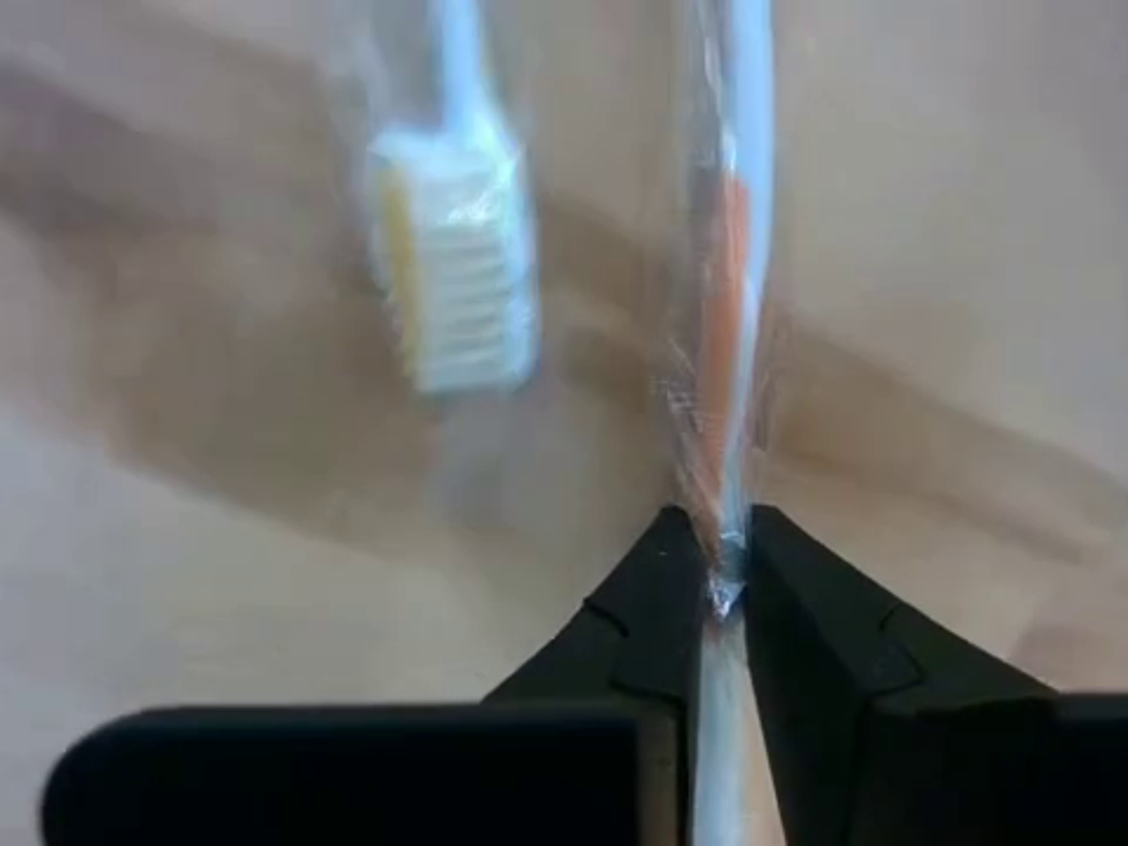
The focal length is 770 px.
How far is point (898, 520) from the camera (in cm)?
11.7
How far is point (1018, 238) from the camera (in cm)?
10.7
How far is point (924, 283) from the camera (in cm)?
10.8
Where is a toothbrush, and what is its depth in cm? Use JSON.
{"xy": [445, 177], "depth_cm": 8.9}
